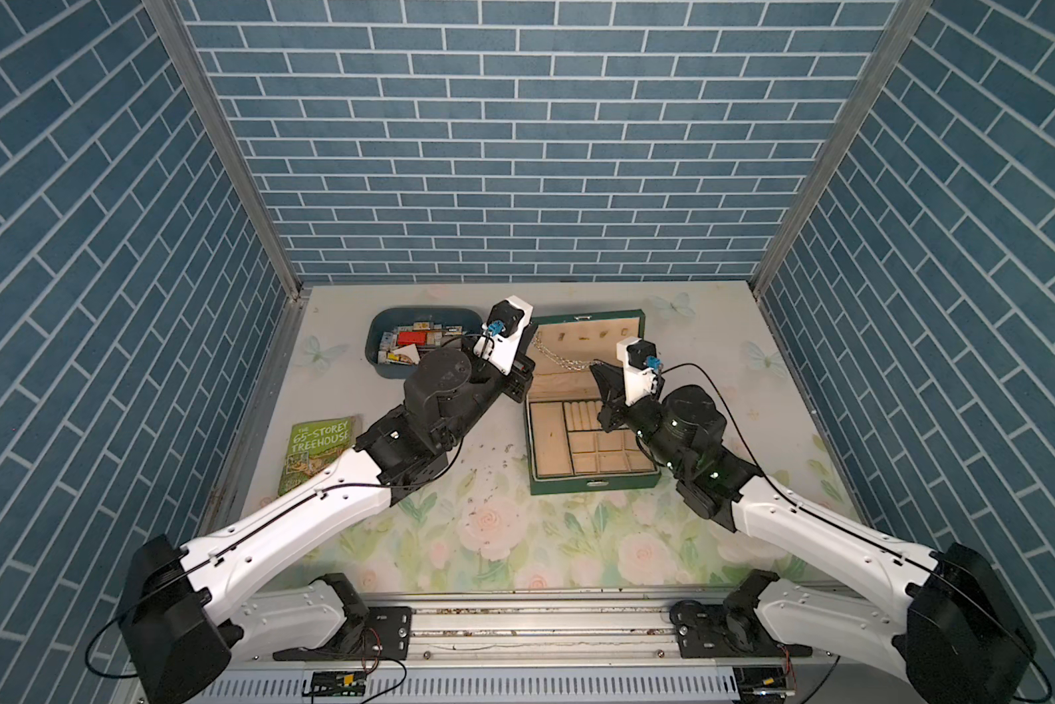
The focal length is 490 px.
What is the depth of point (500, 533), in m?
0.85
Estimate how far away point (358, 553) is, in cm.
82.9
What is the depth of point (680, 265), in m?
1.23
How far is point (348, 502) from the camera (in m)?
0.48
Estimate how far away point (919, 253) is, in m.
0.79
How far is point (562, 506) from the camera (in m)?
0.88
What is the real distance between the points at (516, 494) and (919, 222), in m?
0.81
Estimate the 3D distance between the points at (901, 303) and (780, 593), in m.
0.53
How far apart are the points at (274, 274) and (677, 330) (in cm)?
98.6
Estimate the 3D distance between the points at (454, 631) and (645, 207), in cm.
90.2
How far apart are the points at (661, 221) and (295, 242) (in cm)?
86.3
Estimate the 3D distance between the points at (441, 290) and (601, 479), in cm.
62.5
